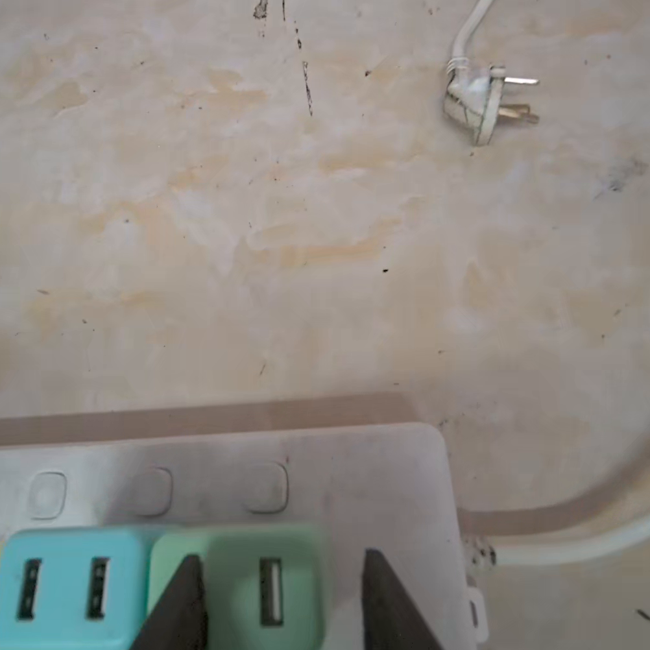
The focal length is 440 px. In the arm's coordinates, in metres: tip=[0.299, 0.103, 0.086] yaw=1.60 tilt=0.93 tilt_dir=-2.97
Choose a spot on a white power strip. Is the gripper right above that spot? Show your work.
White power strip: at (362, 482)
Where the gripper would land: (277, 585)
Gap right in the image: about 0.021 m
Gap up in the image: about 0.027 m
Image right, in the arm's axes = (cos(yaw), sin(yaw)) = (cos(1.60), sin(1.60)) = (-0.029, 1.000)
Image up, in the arm's axes = (-sin(yaw), cos(yaw)) = (-1.000, -0.029)
Move = gap right * image right + gap up * image up = 0.021 * (-0.029, 1.000) + 0.027 * (-1.000, -0.029) = (-0.028, 0.020) m
Goal = tip + move = (0.299, 0.103) + (-0.028, 0.020) = (0.271, 0.123) m
Distance to move = sqrt((-0.028)^2 + 0.020^2) = 0.034 m
Lined up (within 0.02 m)? 0.034 >= 0.02, so no
